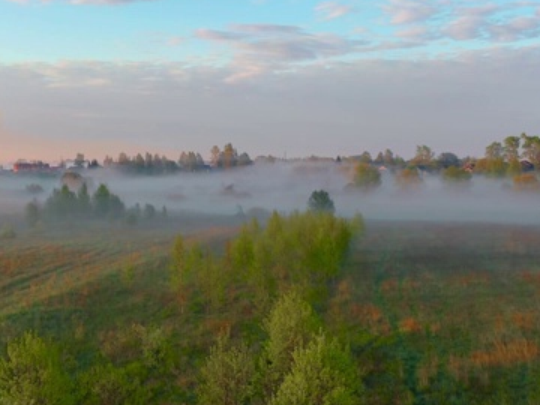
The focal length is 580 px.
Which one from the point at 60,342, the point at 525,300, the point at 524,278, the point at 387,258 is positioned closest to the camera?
the point at 60,342

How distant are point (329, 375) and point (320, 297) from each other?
74.0ft

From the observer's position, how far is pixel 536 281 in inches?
1975

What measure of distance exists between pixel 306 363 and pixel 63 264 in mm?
49960

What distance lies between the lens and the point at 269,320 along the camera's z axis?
34.0 m

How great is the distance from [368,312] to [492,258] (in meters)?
29.7

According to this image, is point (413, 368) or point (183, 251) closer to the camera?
point (413, 368)

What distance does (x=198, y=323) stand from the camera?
38627 millimetres

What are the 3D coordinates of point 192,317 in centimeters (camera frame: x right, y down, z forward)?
(-539, 796, 4028)

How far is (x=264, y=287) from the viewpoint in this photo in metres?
44.7

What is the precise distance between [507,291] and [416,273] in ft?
35.5

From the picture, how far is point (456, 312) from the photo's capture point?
39.7 meters

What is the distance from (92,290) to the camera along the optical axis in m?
46.8

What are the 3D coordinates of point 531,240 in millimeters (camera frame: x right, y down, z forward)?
(34521, 5018, 79338)

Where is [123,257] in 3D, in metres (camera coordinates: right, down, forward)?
(-17.49, 6.56, 68.47)

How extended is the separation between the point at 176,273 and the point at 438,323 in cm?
1977

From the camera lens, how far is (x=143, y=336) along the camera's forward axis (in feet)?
109

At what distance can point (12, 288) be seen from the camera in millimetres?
51000

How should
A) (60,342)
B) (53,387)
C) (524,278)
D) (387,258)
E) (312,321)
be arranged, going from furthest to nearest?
(387,258)
(524,278)
(60,342)
(312,321)
(53,387)

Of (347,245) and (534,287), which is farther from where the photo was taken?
(347,245)

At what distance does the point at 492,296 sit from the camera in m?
44.6

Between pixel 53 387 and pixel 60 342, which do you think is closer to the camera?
pixel 53 387

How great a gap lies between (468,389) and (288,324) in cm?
856
